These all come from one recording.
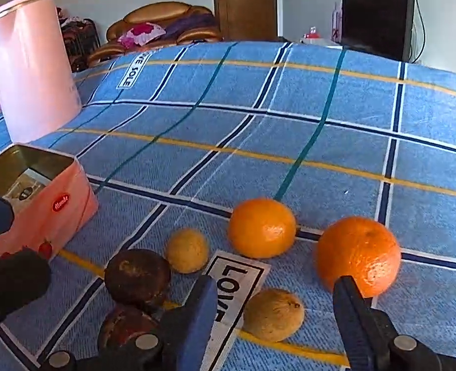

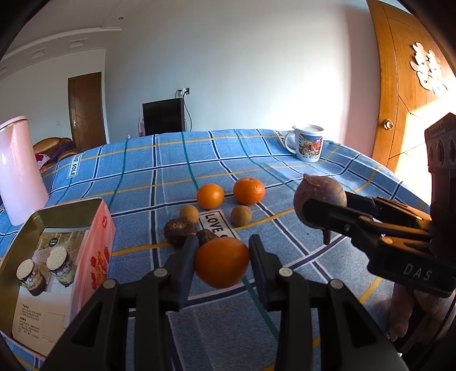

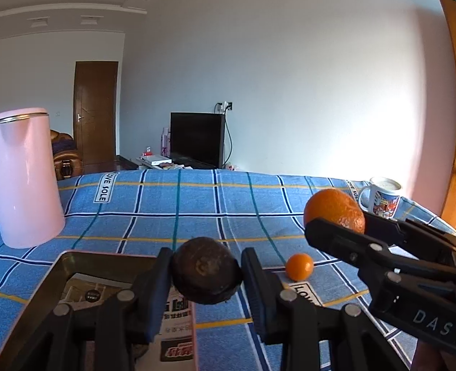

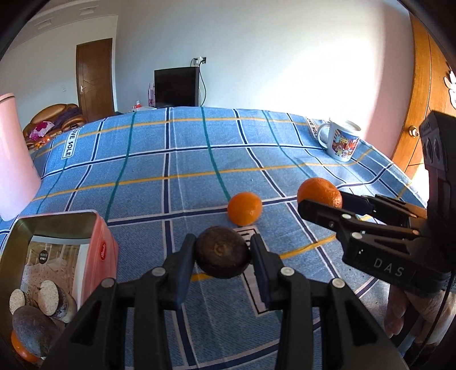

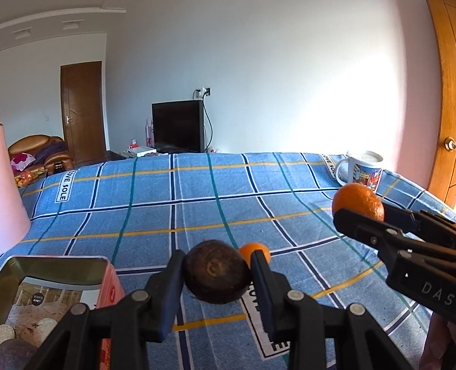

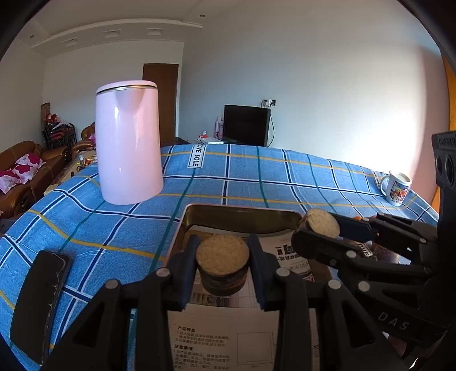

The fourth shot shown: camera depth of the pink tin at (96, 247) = 0.10 m
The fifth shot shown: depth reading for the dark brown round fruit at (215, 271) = 0.10 m
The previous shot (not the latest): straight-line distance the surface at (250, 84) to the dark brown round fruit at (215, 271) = 1.51 m
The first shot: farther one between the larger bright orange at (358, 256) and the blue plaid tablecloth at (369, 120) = The blue plaid tablecloth
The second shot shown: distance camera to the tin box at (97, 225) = 0.14 m
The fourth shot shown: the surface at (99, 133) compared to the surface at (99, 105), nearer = The surface at (99, 133)
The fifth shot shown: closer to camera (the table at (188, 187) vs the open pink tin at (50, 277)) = The open pink tin
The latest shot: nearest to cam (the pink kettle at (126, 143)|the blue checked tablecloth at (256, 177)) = The pink kettle
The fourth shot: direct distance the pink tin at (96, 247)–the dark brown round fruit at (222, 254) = 0.10 m
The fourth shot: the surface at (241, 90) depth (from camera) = 1.25 m
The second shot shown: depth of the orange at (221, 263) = 0.10 m
